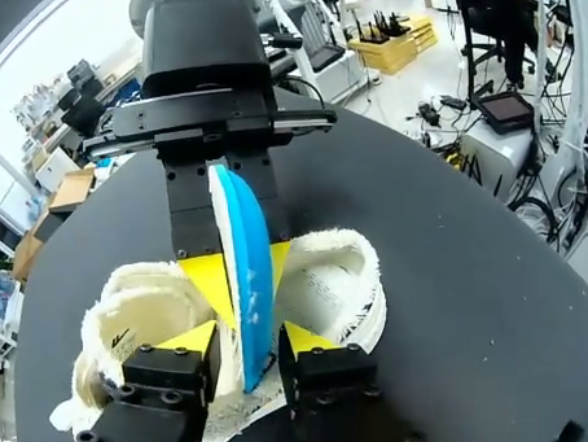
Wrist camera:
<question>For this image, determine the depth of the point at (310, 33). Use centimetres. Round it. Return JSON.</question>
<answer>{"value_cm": 146}</answer>
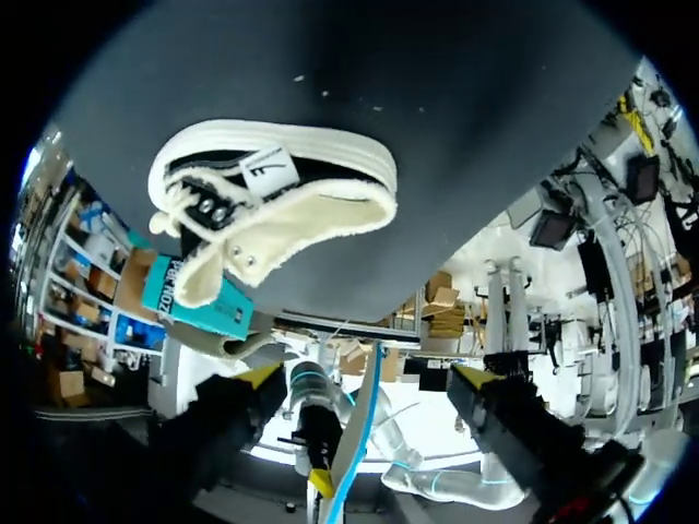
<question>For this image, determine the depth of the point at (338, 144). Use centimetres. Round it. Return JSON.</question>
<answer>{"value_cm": 15}</answer>
